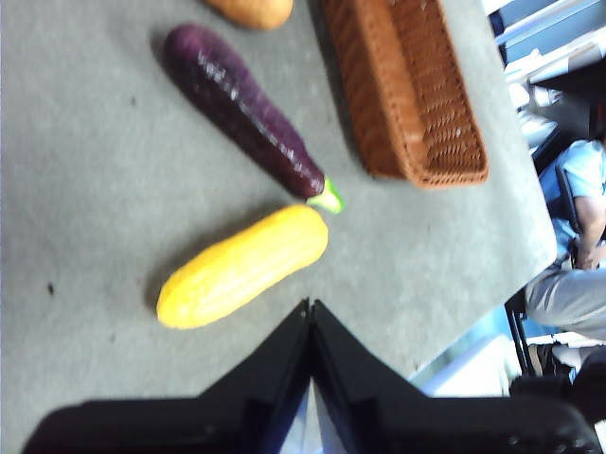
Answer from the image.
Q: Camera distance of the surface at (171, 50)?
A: About 0.265 meters.
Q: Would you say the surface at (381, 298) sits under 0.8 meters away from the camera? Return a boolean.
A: True
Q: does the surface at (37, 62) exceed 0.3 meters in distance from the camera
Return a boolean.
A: False
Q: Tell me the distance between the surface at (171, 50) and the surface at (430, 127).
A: Best guess: 0.333 meters.
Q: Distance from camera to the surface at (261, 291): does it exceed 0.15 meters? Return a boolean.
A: True
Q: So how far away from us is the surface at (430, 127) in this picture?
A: 0.508 meters or so.
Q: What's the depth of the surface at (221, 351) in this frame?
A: 0.264 meters or so.
